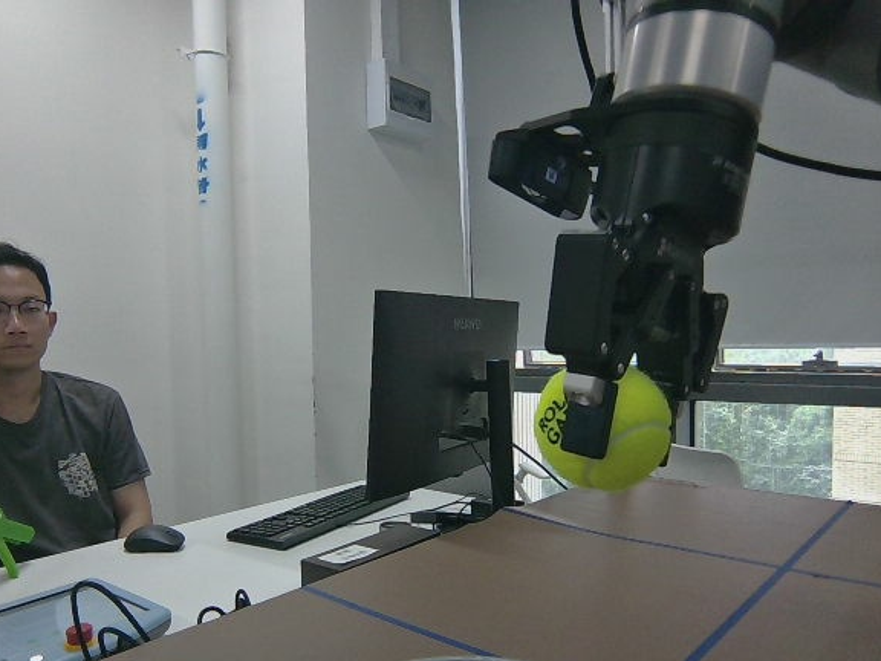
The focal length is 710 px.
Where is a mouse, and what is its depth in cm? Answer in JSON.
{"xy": [150, 539], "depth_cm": 126.0}
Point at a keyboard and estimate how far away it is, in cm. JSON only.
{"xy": [300, 524], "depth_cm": 136.9}
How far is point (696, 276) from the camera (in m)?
0.354
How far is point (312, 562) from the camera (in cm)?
98.9
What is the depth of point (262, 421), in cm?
257.4
